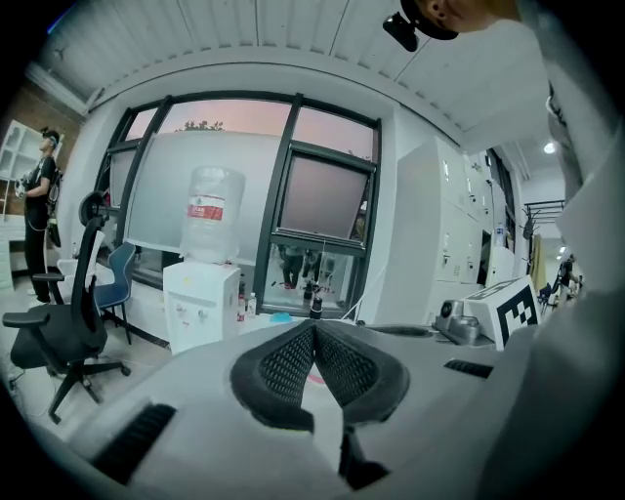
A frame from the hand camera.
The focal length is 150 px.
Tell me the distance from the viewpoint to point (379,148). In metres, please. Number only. 1.285
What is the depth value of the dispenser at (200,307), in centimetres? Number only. 53.2
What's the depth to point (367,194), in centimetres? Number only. 133.5
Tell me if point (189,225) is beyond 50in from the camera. No
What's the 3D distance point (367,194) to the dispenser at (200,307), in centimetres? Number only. 151.4
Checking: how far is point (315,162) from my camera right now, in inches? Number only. 50.7
